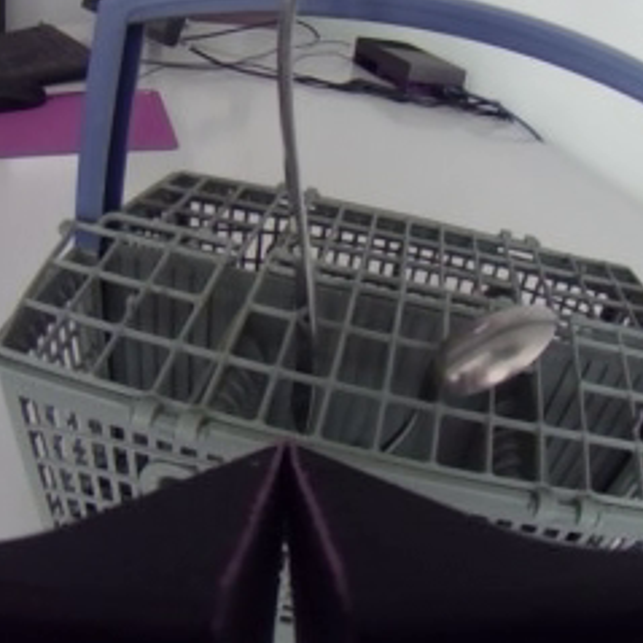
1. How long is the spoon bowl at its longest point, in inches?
Approx. 1.4 inches.
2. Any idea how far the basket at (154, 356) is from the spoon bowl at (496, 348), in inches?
Approx. 3.5 inches.
